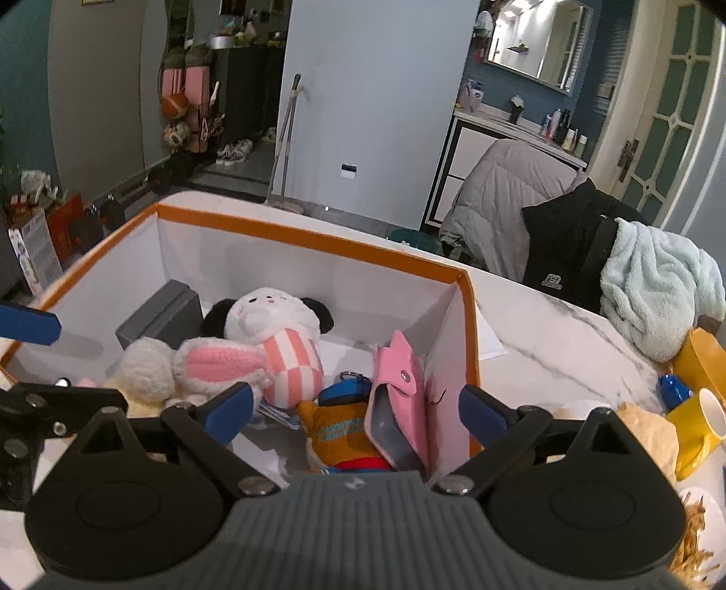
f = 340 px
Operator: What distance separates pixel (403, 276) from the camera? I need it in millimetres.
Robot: 304 mm
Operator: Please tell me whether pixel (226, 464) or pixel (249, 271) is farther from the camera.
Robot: pixel (249, 271)
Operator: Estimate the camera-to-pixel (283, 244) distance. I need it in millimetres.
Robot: 298 mm
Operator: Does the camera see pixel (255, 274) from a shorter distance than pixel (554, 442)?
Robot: no
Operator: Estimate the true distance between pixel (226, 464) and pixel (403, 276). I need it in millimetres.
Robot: 258 mm
